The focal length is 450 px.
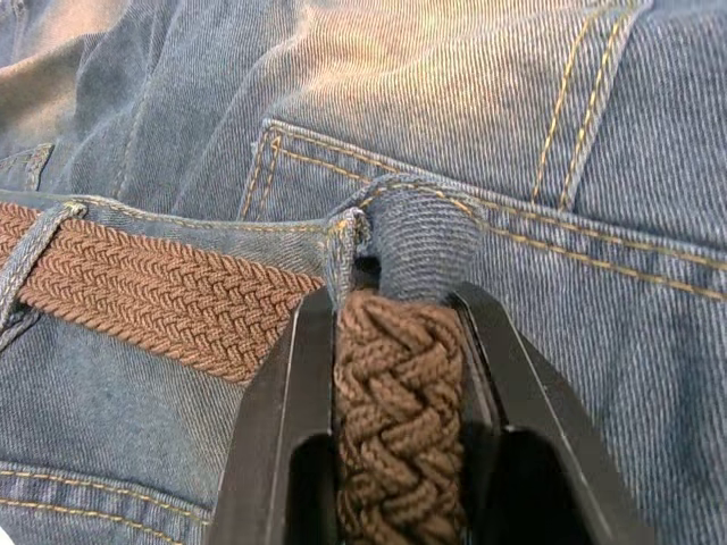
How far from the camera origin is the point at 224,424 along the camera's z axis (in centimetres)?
10.1

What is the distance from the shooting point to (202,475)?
10.0 centimetres

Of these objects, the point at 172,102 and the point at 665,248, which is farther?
the point at 172,102

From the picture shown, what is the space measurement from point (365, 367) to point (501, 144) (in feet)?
0.22

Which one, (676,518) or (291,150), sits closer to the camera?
(676,518)

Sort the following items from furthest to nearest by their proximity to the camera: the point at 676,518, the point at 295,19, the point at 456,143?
the point at 295,19
the point at 456,143
the point at 676,518

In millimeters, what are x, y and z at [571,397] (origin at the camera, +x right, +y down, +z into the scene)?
(29, 18, 62)

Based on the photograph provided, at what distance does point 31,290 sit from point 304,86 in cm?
9.7

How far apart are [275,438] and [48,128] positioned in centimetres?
22.6

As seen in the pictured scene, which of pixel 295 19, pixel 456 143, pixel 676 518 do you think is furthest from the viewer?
pixel 295 19

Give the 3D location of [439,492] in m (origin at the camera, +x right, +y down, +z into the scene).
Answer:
(0.010, 0.029, 0.058)

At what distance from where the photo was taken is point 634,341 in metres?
0.08

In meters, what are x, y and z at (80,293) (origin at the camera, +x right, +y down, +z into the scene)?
(-0.076, 0.007, 0.118)

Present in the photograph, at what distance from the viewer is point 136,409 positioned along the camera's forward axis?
0.11 m

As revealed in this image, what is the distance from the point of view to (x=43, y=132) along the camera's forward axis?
21.1 centimetres

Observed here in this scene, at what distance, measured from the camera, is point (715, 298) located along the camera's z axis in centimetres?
7.7

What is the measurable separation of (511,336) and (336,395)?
0.03 meters

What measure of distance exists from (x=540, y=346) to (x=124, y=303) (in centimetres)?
10.0

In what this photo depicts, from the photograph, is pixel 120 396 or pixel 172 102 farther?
pixel 172 102

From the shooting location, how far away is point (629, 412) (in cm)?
8.0

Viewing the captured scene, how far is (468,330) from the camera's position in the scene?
2.80 inches

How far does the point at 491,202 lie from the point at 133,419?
0.10 m

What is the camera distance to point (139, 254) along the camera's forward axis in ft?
0.39
